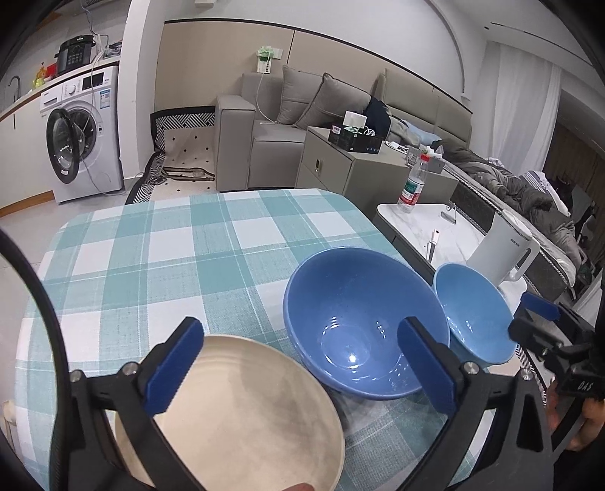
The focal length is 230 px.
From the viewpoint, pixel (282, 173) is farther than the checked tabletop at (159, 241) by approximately ninety-nine centimetres.
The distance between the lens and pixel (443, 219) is eighty-five centimetres.
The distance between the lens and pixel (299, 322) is twenty-one centimetres.
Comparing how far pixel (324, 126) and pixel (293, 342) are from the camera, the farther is pixel (324, 126).
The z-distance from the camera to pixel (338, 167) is eighty-one centimetres.
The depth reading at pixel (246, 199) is forty-seven centimetres.
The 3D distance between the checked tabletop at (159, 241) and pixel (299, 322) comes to twenty-seven centimetres.
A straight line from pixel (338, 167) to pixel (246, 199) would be forty-seven centimetres long.
